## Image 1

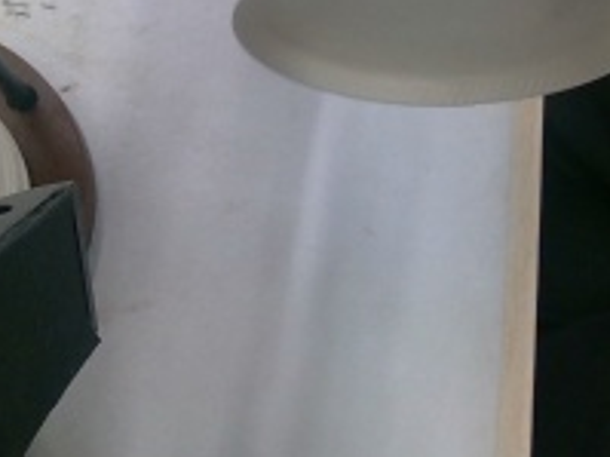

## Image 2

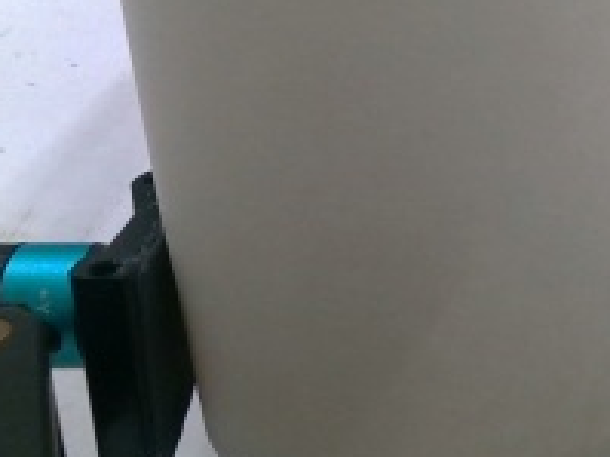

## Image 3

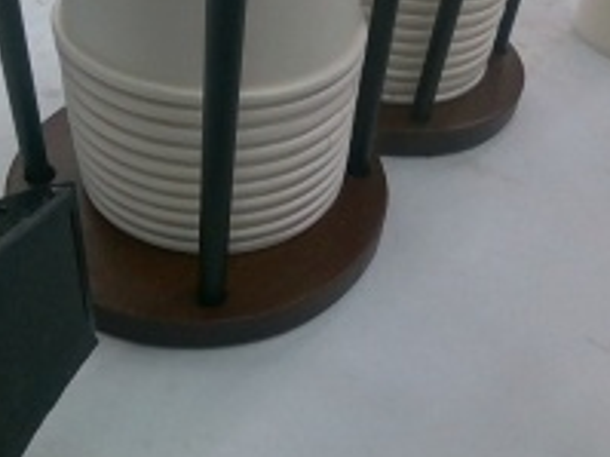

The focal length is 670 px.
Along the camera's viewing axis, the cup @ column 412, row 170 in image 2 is 2.4 in out.
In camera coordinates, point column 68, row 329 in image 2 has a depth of 3.0 in.
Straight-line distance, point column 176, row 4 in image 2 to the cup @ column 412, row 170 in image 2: 1.1 in.
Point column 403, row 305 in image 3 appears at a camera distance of 7.1 in.
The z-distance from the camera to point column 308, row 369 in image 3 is 6.5 in.
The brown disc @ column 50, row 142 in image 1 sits 7.6 in from the camera.
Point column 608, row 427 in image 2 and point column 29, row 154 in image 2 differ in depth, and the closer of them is point column 608, row 427 in image 2.
